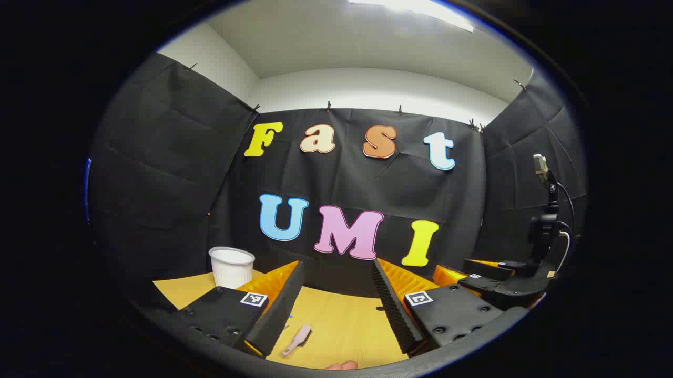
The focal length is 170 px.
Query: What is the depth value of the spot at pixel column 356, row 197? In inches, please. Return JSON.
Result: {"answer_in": 38.9}
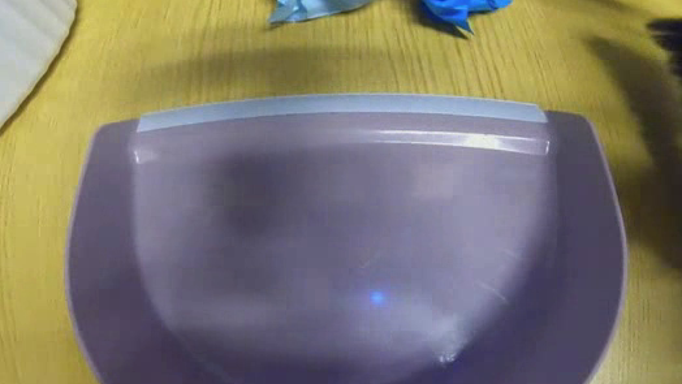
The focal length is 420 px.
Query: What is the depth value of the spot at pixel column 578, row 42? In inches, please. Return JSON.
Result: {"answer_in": 7.7}
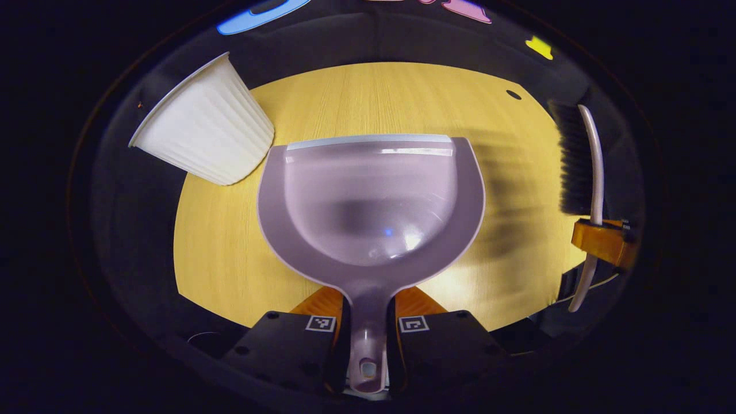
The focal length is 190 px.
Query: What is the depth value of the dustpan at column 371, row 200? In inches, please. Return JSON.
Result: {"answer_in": 6.0}
